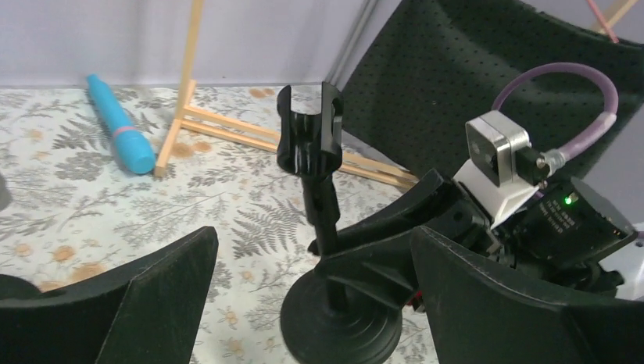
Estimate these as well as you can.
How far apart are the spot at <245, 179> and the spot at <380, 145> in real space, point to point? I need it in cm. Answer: It's about 32.8 cm.
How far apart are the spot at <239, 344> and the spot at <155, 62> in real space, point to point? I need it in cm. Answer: It's about 54.3 cm.
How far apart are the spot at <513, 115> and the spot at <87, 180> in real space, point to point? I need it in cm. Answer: It's about 64.4 cm.
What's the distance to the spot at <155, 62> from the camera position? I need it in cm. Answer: I'd estimate 64.4 cm.
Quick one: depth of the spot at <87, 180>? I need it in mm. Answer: The spot at <87, 180> sits about 451 mm away.
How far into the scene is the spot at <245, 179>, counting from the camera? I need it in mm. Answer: Looks like 578 mm.
